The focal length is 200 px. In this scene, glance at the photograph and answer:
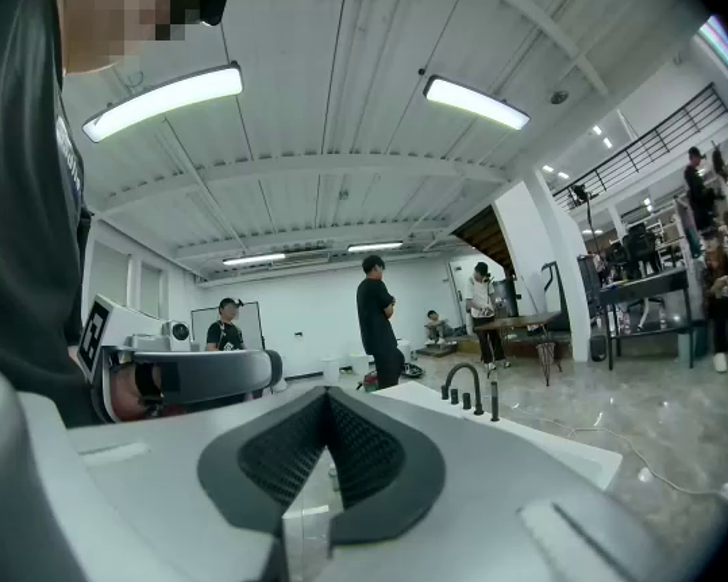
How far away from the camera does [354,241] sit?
4572mm

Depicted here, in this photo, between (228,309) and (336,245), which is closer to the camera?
(228,309)

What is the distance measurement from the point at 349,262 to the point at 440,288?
2.94 m

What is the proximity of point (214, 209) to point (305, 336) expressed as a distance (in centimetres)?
349.3

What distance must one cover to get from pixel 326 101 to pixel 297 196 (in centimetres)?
142.6

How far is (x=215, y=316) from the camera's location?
2767mm

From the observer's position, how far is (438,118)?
1.71 metres

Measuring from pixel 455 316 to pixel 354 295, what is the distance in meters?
3.19

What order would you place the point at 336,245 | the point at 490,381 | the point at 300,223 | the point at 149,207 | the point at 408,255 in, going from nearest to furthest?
the point at 149,207 → the point at 490,381 → the point at 300,223 → the point at 336,245 → the point at 408,255

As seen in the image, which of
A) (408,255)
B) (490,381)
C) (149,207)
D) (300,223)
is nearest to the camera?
(149,207)

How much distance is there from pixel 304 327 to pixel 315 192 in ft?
10.83

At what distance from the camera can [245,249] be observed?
10.376 ft

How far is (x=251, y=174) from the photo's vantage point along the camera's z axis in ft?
5.58

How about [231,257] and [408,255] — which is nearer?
[231,257]

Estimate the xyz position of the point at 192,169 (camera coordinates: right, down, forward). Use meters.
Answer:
(-1.497, -1.099, 1.263)

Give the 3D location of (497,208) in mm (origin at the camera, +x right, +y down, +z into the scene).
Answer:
(2493, -1475, 3338)

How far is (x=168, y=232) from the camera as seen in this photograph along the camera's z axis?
224.9 cm

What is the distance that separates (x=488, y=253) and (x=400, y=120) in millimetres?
4327

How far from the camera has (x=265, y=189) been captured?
7.330ft

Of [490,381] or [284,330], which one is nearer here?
[490,381]

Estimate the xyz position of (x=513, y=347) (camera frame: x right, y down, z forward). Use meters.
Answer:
(2.629, 0.982, 3.178)

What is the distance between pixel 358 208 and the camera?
3306 millimetres

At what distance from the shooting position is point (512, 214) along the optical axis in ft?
10.55
